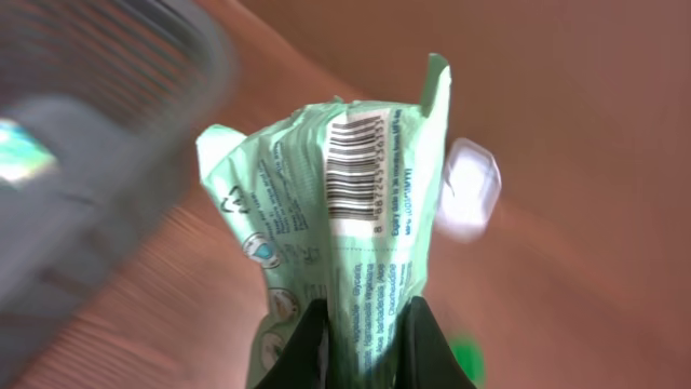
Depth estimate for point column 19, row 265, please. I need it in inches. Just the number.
14.8
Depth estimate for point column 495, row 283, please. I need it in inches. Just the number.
24.4
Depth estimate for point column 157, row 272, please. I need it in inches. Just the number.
17.6
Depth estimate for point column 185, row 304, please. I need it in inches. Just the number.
17.5
